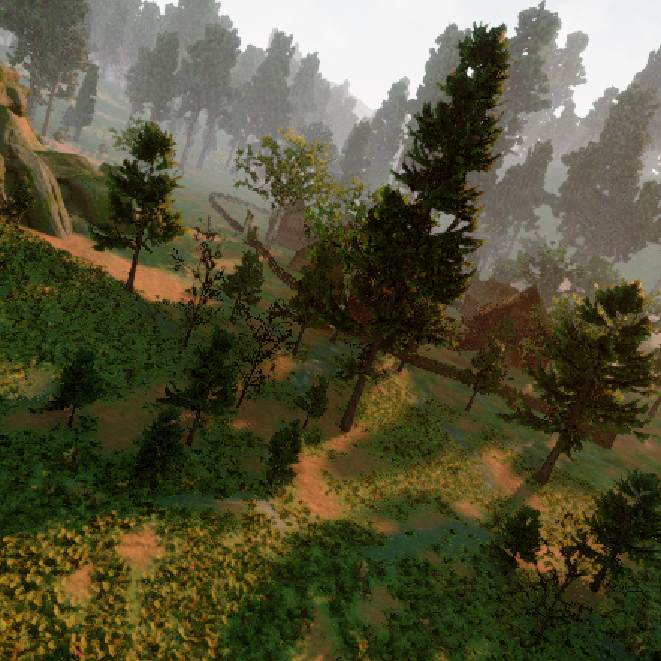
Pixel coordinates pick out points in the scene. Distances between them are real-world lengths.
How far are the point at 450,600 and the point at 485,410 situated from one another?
22.0 m

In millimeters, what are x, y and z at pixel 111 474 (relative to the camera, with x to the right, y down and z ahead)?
(-8678, 5589, 18964)

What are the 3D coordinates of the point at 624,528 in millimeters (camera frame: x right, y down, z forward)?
(12922, 8605, 23206)

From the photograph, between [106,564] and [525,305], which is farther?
[525,305]

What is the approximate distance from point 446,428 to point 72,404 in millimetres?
24993

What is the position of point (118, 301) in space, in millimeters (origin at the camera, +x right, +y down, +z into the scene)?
(-14139, -2030, 30908)

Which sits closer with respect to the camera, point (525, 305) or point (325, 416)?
point (325, 416)

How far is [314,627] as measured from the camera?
16859 mm

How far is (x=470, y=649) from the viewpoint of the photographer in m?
18.9

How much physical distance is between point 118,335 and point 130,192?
967 cm

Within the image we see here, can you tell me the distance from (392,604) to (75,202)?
4053 centimetres

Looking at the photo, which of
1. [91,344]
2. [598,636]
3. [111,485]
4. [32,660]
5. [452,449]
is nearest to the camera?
[32,660]

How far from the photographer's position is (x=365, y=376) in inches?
1113

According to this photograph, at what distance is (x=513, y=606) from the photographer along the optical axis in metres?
21.8

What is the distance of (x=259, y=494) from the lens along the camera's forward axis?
23313 mm

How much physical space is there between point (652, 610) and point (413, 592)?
38.7ft

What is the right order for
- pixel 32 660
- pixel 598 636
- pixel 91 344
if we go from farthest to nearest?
pixel 91 344, pixel 598 636, pixel 32 660

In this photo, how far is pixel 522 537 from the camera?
2287 centimetres

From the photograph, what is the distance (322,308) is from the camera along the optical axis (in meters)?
36.6

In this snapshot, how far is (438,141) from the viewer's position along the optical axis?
85.5 ft

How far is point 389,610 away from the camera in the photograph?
63.3 feet

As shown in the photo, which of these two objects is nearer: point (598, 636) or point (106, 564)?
point (106, 564)

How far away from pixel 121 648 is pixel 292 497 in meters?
12.2
